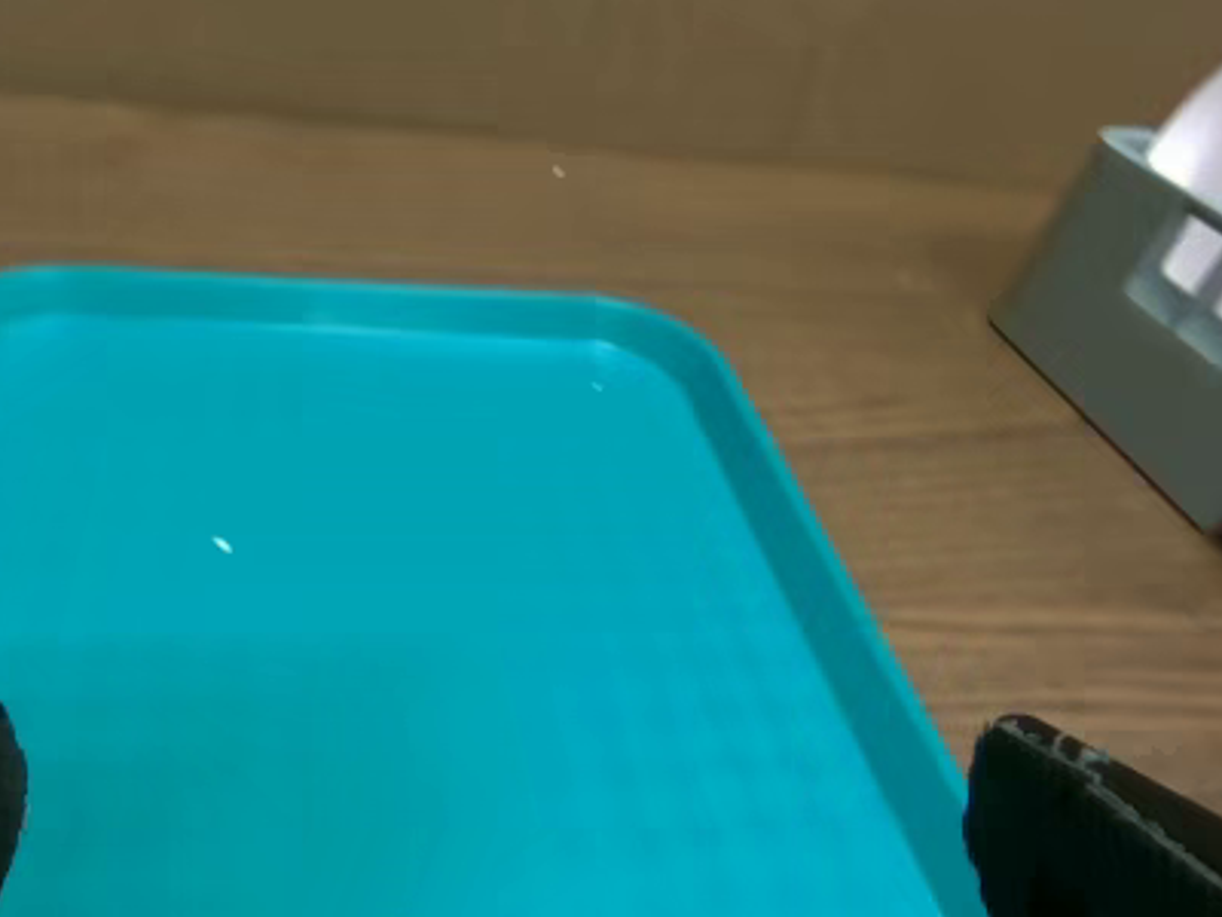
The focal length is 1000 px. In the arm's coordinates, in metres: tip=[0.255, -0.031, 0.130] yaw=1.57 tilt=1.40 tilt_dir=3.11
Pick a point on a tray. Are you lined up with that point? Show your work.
Tray: pixel (365, 557)
Spot straight below the gripper: below the image
Gap right in the image ≈ -0.019 m
Gap up in the image ≈ 0.160 m
Image right, in the arm's axes = (cos(yaw), sin(yaw)) = (cos(1.57), sin(1.57)) = (0.001, 1.000)
Image up, in the arm's axes = (-sin(yaw), cos(yaw)) = (-1.000, 0.001)
Move = gap right · image right + gap up · image up = -0.019 · (0.001, 1.000) + 0.160 · (-1.000, 0.001) = (-0.160, -0.019) m
Target = tip + move = (0.255, -0.031) + (-0.160, -0.019) = (0.095, -0.050) m
Length of the move = √((-0.160)² + (-0.019)²) = 0.161 m
Lined up (within 0.02 m)? 0.161 ≥ 0.02, so no
